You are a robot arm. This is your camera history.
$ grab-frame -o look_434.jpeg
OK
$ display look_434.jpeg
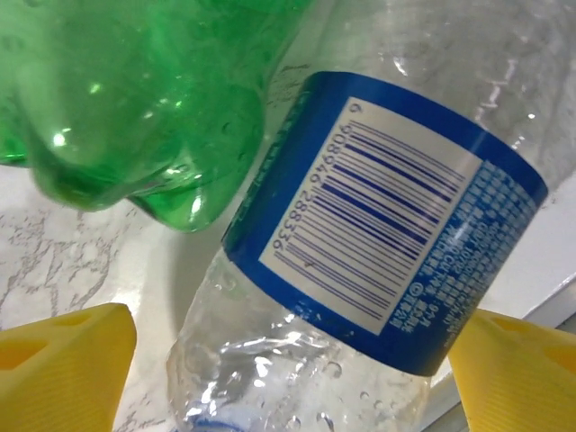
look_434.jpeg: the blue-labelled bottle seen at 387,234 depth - 2.4 in
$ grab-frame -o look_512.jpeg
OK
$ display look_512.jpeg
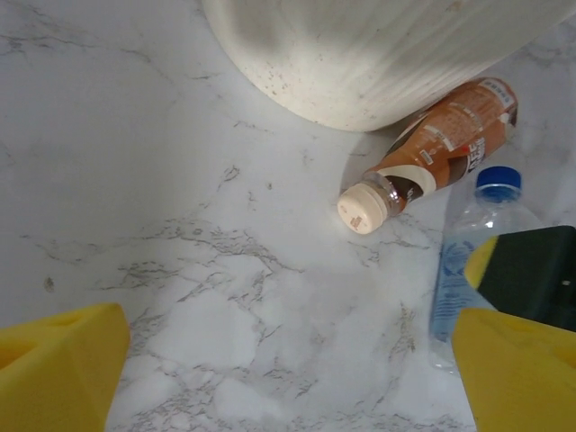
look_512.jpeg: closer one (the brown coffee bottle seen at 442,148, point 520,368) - Point 520,368
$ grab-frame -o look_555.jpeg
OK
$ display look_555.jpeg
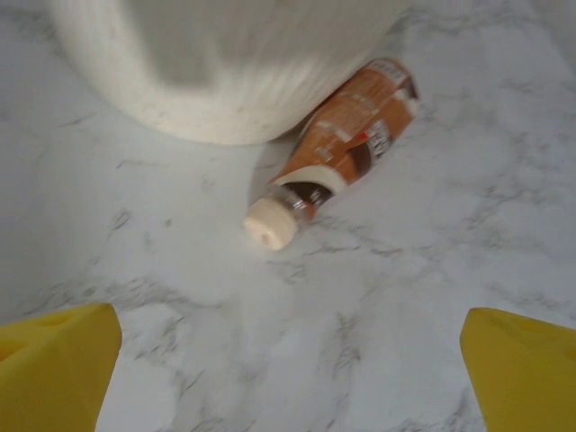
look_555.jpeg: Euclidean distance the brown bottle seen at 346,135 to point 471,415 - 8.5 in
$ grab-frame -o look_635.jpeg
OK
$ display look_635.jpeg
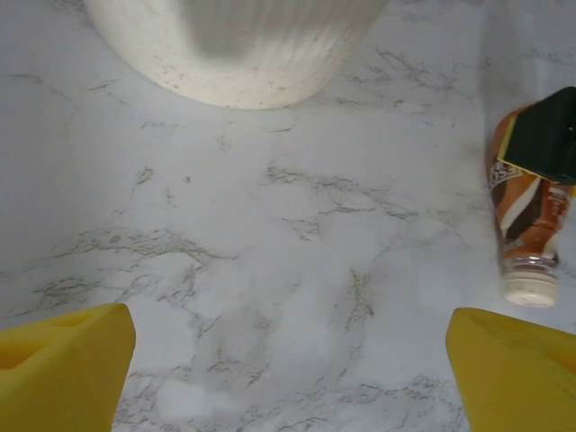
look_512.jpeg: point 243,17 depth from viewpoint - 8.4 in
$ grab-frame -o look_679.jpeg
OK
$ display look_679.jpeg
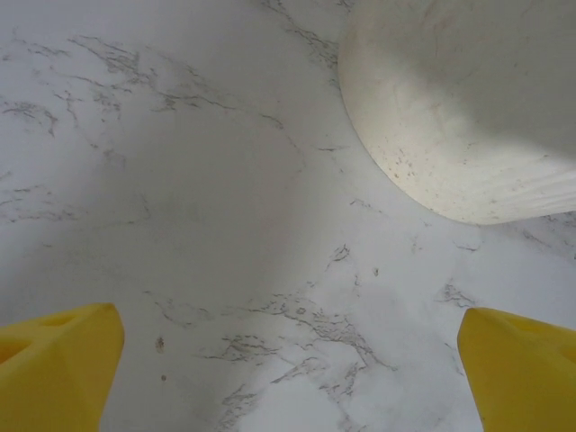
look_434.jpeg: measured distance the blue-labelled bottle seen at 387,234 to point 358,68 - 2.8 in
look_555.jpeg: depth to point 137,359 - 7.4 in
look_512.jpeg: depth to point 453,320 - 9.6 in
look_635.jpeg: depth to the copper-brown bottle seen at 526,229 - 10.3 in
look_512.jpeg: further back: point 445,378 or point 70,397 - Point 445,378
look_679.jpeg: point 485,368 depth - 3.3 in
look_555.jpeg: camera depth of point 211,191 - 9.4 in
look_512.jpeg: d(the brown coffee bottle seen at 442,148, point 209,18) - 7.3 in
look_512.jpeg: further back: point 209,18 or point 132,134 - Point 209,18
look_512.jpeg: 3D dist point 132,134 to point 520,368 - 8.4 in
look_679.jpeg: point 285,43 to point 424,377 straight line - 9.6 in
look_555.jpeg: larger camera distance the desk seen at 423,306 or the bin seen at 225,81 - The desk
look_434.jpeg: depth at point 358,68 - 4.4 in
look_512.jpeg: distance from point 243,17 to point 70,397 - 8.4 in
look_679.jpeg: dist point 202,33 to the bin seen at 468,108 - 6.7 in
